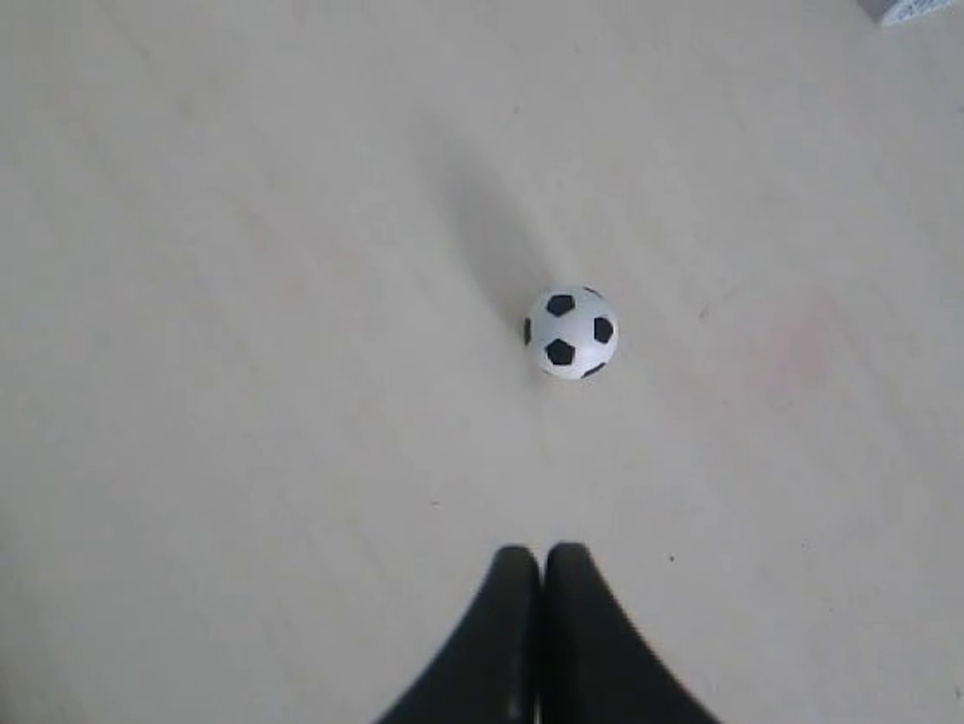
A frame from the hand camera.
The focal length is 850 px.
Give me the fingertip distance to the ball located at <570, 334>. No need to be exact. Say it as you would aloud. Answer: One hundred ninety-one millimetres.
